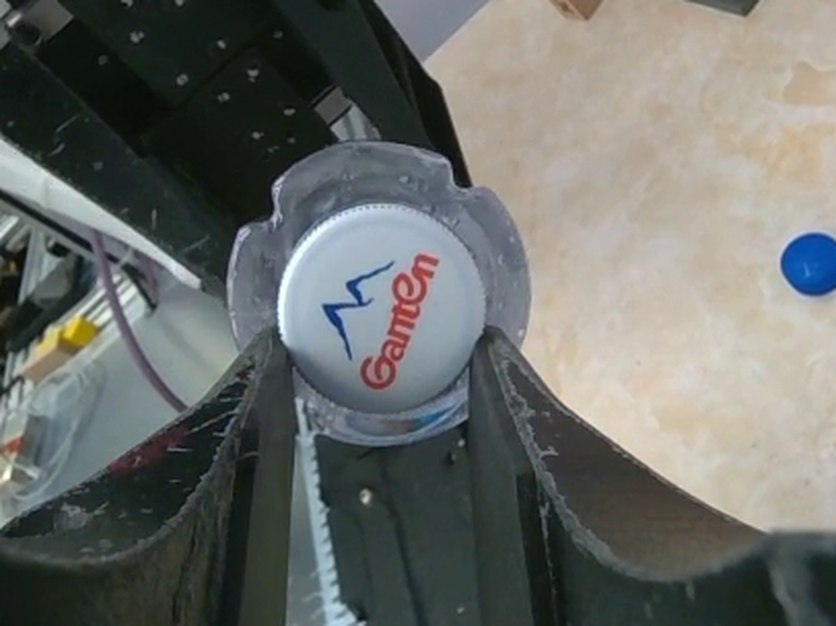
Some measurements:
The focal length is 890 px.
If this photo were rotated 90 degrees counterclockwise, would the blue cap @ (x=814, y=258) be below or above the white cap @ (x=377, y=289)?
above
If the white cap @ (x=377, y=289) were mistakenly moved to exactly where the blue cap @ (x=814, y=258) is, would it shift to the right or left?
right
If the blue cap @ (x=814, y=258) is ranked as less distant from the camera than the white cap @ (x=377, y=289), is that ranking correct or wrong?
wrong
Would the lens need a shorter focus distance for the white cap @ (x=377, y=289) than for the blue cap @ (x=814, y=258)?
yes
